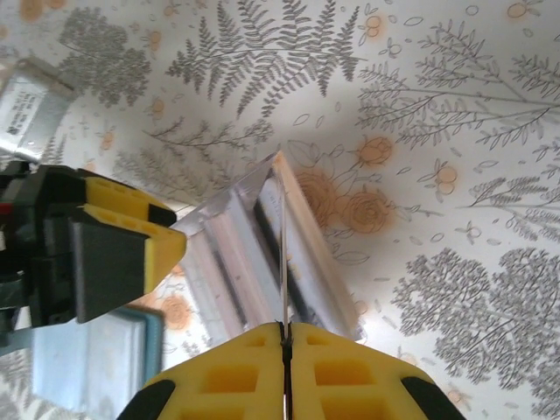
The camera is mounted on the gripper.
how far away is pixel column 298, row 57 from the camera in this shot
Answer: 0.239 m
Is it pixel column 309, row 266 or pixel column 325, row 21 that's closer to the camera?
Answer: pixel column 309, row 266
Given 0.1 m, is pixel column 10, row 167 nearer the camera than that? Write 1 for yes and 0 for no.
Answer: 0
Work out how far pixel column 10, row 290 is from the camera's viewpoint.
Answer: 0.151 m
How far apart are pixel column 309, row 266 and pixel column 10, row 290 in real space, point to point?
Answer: 0.135 m
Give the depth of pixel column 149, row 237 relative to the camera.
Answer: 0.182 m
